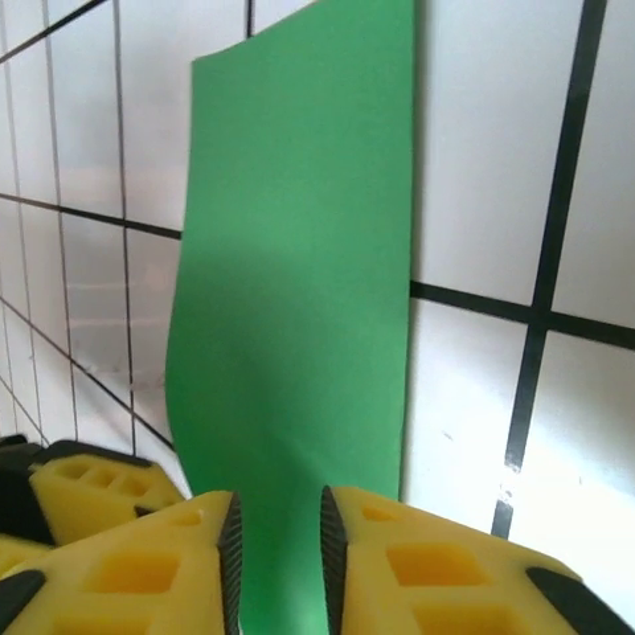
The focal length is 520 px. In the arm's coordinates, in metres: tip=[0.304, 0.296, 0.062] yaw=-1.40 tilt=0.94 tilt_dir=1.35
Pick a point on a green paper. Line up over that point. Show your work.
Green paper: pixel (287, 376)
Where the gripper would land: (451, 444)
Error right in the picture: about -0.059 m
Error up in the picture: about 0.006 m
Picture right, in the arm's axes = (cos(yaw), sin(yaw)) = (cos(-1.40), sin(-1.40)) = (0.170, -0.985)
Picture up, in the arm's axes = (-sin(yaw), cos(yaw)) = (0.985, 0.170)
Move = error right * picture right + error up * picture up = -0.059 * (0.170, -0.985) + 0.006 * (0.985, 0.170) = (-0.004, 0.059) m
New position = tip + move = (0.304, 0.296) + (-0.004, 0.059) = (0.300, 0.355) m
Distance to move = sqrt((-0.004)^2 + 0.059^2) = 0.059 m
Already lined up (within 0.02 m)? 0.059 >= 0.02, so no
